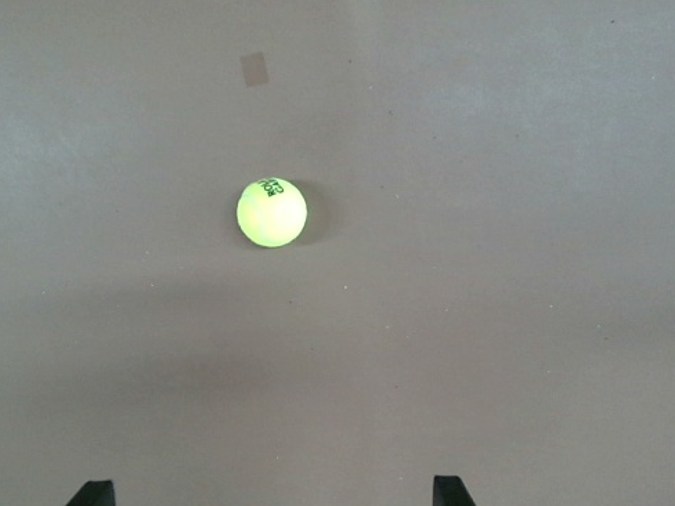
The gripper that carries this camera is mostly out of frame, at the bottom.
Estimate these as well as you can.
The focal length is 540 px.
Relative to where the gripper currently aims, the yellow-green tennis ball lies 2.7 cm left and 10.6 cm up.
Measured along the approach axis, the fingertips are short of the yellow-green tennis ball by 35.1 cm.
